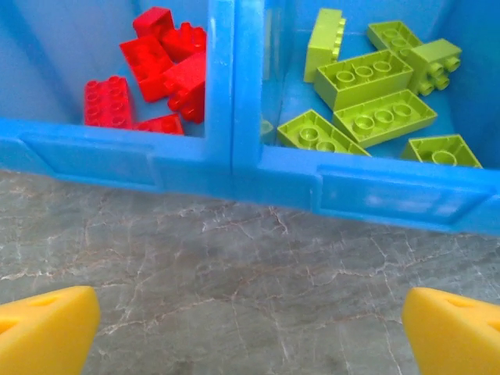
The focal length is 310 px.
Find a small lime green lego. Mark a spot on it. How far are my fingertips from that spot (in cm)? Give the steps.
Where the fingertips would meet: at (250, 301), depth ~ 9.4 cm
Small lime green lego: at (323, 47), depth ~ 22.9 cm
Ahead = object depth - fingertip depth = 22.9 - 9.4 = 13.5 cm
Right of the fingertips ~ 5.7 cm
Down from the fingertips ~ -14.0 cm
Straight-line distance = sqrt(ahead**2 + right**2 + down**2) = sqrt(13.5**2 + 5.7**2 + (-14.0)**2) = 20.3 cm
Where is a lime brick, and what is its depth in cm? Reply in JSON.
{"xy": [379, 120], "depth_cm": 21.0}
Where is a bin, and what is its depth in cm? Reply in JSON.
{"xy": [386, 189], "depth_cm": 13.8}
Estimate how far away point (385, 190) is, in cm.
13.8
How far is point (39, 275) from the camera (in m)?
0.172
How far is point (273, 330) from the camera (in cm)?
15.1
